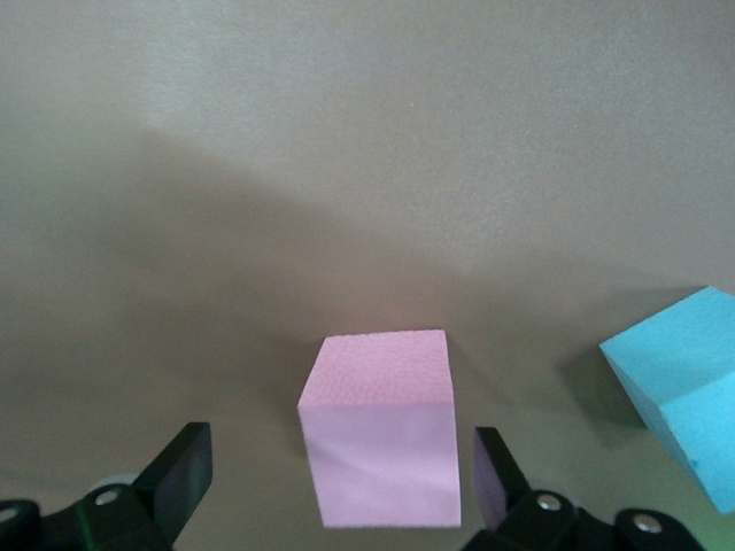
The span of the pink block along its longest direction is 3.3 inches.
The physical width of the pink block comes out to 2.3 inches.
